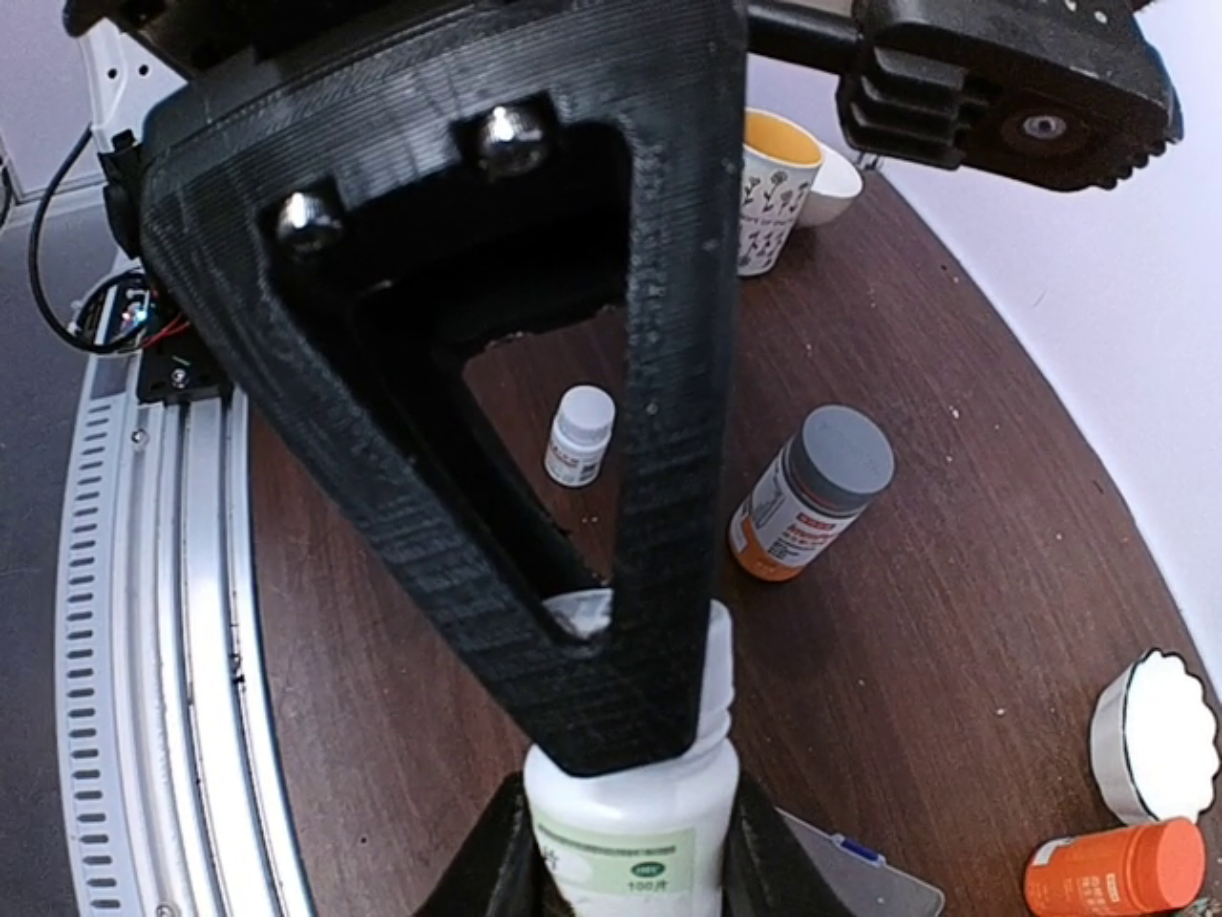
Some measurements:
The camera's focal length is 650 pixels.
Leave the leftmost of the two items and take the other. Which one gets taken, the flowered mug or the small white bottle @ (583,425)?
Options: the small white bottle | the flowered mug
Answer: the flowered mug
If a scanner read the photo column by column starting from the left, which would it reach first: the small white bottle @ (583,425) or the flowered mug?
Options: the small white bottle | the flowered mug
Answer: the small white bottle
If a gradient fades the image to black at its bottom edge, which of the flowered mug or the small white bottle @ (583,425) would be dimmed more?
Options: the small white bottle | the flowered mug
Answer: the small white bottle
